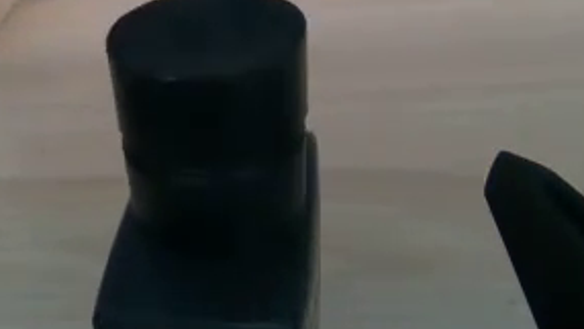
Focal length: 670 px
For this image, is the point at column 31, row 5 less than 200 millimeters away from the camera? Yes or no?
no

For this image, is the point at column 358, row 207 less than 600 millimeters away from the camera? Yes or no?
yes

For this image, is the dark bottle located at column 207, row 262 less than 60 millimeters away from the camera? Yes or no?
no

